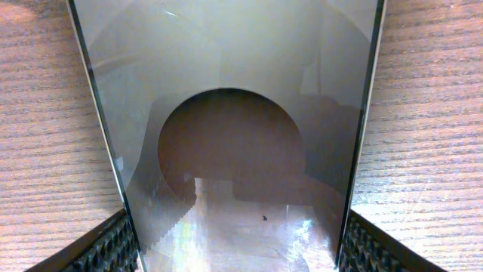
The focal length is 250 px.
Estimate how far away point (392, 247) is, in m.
0.064
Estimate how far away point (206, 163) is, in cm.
7.8
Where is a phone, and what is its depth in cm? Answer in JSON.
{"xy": [230, 79], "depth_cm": 6.8}
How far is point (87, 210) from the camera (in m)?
0.098
